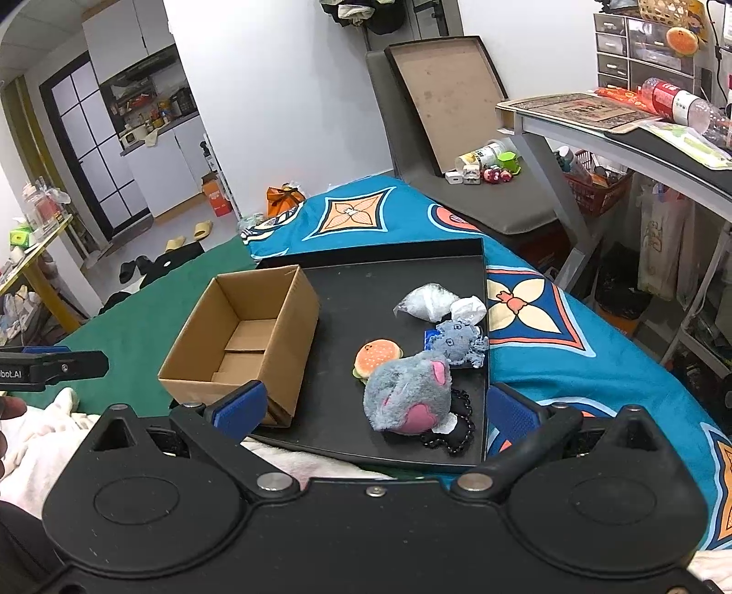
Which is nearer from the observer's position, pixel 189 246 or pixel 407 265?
pixel 407 265

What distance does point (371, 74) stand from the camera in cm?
78.3

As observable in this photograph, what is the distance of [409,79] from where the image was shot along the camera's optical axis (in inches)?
31.69

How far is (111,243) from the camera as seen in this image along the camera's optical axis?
2618 millimetres

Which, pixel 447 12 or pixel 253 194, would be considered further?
pixel 253 194

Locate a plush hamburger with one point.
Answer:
[378, 355]

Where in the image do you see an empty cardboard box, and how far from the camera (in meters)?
(243,338), 0.502 meters

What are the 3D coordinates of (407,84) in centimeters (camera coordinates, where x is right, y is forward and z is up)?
(8.4, 79.3, 58.7)

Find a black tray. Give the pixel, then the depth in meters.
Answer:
(366,283), 0.549 meters

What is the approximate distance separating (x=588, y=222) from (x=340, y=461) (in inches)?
26.77

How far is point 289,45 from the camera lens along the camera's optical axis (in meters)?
1.277

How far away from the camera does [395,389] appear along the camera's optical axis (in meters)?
0.326

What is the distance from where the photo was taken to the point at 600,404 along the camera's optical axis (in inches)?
12.13

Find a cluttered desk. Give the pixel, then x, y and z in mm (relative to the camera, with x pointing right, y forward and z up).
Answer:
[618, 133], at (280, 286, 194)

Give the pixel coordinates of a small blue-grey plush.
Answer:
(460, 342)

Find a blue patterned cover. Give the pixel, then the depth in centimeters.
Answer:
(572, 347), 37.0 centimeters

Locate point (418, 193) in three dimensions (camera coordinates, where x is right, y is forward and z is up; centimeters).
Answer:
(9.8, 76.0, 24.7)

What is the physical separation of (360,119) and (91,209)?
2.840 metres

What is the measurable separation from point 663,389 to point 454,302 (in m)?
0.299

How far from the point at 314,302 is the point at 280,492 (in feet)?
1.339

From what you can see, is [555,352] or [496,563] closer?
[496,563]

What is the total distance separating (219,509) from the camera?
1.78 inches

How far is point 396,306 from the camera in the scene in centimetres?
45.1
